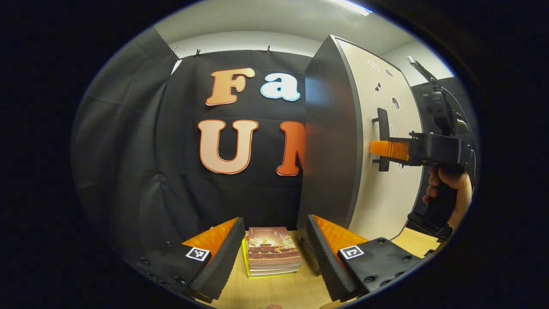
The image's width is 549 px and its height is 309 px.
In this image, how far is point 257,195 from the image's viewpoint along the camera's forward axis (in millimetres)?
671

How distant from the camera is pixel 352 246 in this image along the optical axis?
6.6cm

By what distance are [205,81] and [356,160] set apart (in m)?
0.882

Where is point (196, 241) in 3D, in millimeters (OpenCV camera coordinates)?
(-64, 79, 80)

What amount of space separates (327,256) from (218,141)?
0.691 m

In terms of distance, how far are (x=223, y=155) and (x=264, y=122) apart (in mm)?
281

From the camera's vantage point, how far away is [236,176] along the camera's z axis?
2.177ft

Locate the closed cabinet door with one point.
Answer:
(386, 107)

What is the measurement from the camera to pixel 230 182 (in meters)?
0.660

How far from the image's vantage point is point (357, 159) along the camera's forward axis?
0.234 m

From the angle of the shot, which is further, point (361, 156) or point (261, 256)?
point (261, 256)

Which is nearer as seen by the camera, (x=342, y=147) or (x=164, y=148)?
(x=342, y=147)

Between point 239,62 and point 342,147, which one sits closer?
point 342,147

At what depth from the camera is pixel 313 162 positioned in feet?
1.554

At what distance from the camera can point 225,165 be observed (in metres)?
0.660

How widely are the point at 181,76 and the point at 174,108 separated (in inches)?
11.57

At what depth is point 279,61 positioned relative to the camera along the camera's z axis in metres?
0.690

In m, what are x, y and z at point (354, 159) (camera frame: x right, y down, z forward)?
(0.165, 0.004, 0.242)
